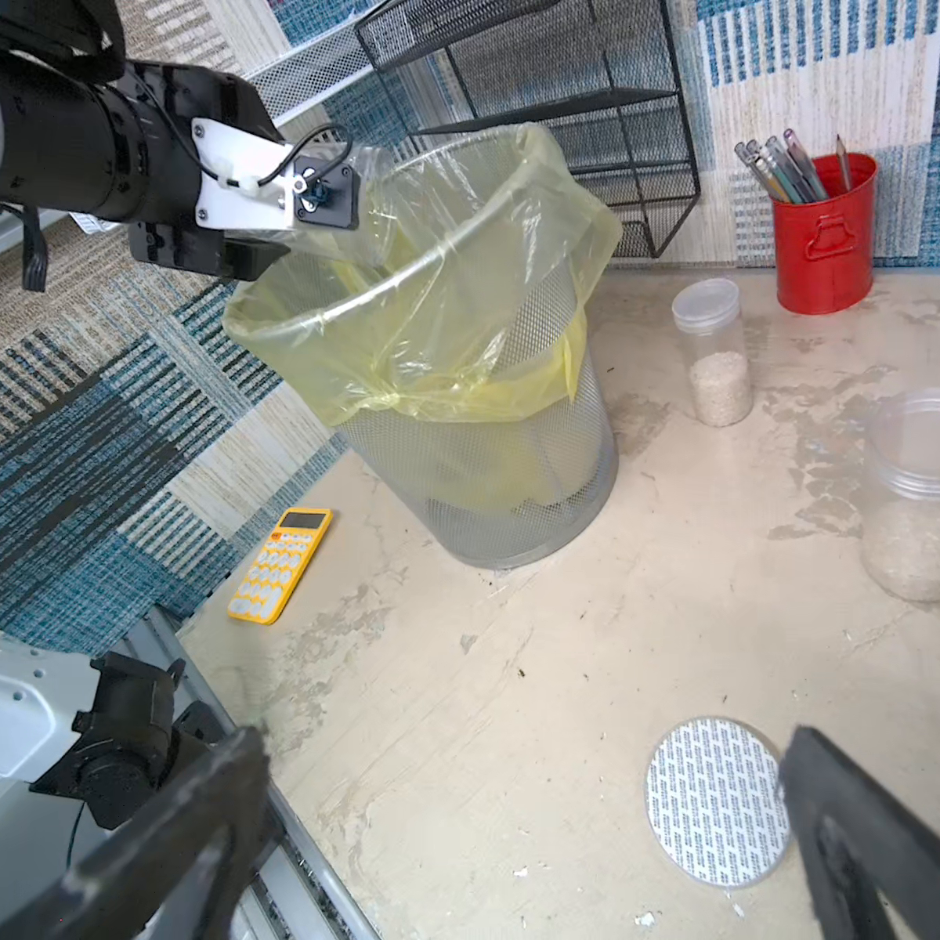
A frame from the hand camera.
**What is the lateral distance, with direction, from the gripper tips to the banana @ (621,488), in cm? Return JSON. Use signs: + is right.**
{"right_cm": null}

